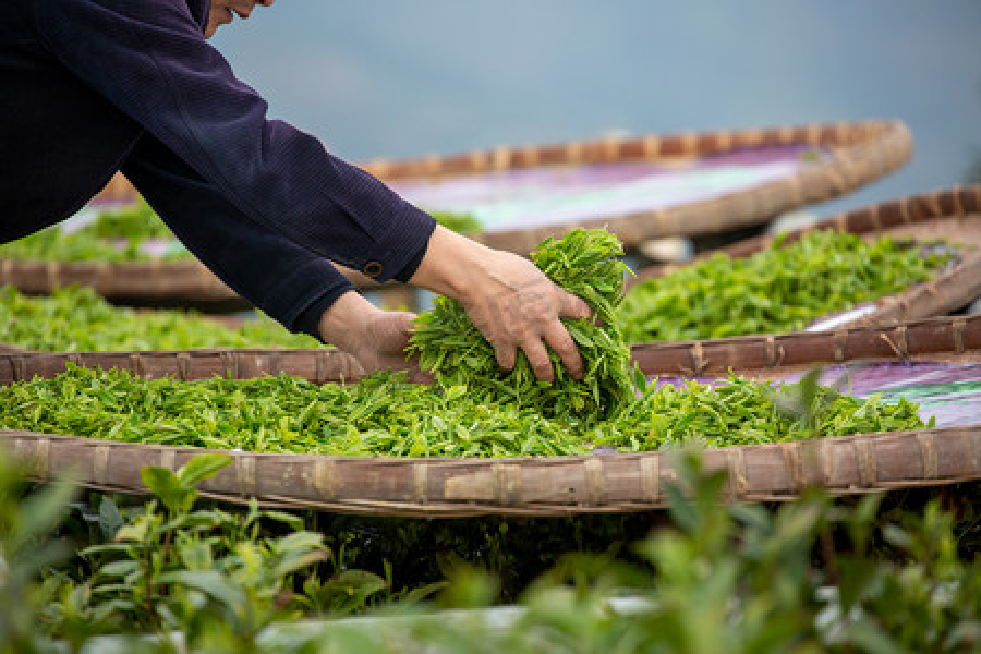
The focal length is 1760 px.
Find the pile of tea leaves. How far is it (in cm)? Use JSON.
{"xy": [777, 286], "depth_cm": 236.9}
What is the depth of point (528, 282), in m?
1.70
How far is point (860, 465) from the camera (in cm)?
147.7
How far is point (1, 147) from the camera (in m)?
1.73
